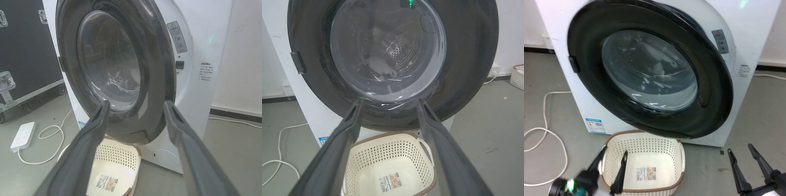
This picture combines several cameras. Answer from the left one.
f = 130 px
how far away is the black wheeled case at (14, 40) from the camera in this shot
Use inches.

Around 37 in.

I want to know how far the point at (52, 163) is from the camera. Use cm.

I'd estimate 68 cm.

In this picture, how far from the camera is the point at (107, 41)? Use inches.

The depth is 20 in.

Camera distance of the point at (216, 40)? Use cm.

32 cm.

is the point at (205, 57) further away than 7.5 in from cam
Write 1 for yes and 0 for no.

1

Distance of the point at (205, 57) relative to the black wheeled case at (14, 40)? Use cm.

Looks like 120 cm.

